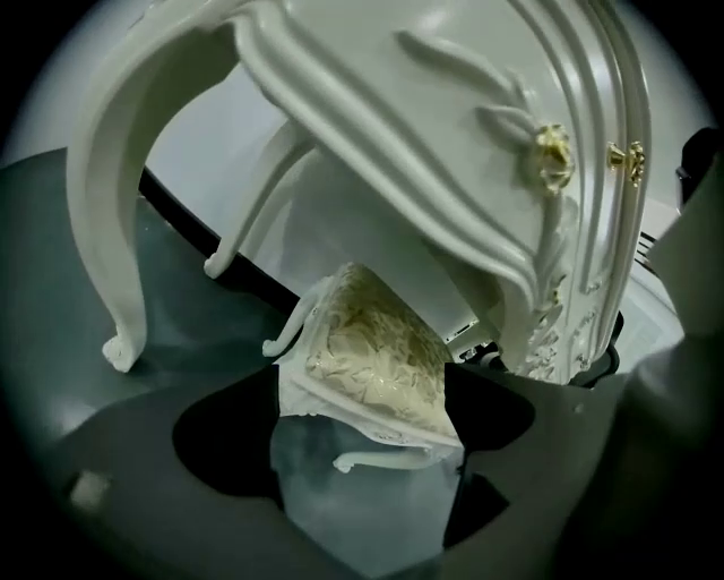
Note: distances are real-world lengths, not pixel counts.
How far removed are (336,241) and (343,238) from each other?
23 millimetres

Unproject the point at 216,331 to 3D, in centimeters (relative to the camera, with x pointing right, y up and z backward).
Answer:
(-41.1, -12.0, -37.9)

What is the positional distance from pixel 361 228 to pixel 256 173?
0.977ft

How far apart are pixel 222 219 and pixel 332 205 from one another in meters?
0.331

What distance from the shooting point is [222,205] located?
14.63 inches

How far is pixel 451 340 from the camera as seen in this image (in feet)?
2.384

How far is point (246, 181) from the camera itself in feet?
1.106

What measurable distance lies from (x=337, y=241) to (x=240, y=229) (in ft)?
0.869

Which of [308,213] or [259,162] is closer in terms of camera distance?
[259,162]

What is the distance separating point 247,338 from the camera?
445mm

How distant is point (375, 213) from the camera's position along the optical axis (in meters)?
0.446

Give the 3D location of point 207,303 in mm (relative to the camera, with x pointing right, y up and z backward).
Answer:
(-461, -44, -396)

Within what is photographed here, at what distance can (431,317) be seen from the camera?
677mm

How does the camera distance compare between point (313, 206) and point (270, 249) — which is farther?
point (270, 249)

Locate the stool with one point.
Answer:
(373,357)

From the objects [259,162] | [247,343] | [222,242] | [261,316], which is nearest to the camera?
[259,162]

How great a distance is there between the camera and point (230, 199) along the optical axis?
36.5 cm

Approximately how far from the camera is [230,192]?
350 millimetres
